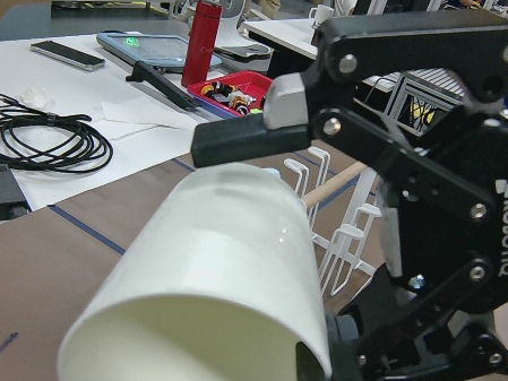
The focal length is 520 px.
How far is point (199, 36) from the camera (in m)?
1.254
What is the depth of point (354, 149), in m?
0.160
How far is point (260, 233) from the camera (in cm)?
14.5
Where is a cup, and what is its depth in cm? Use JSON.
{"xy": [188, 336], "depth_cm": 16.0}
